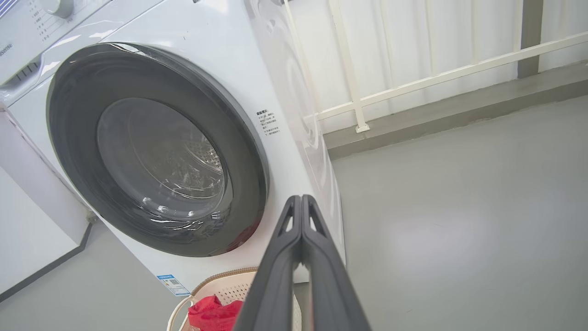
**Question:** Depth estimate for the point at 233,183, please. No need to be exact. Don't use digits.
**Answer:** four hundred sixty-four millimetres

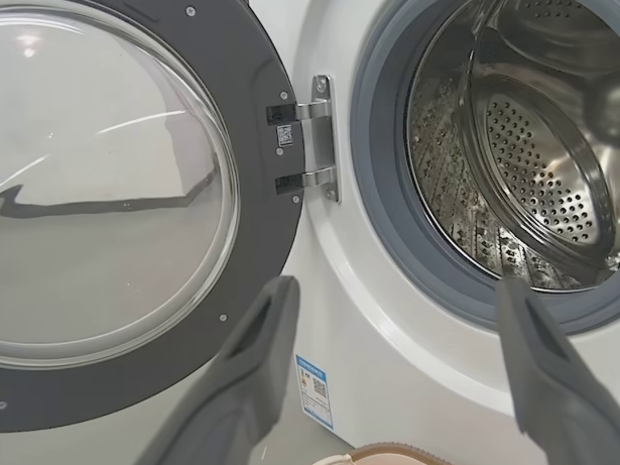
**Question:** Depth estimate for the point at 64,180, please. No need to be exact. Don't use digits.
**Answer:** four hundred thirty-two millimetres

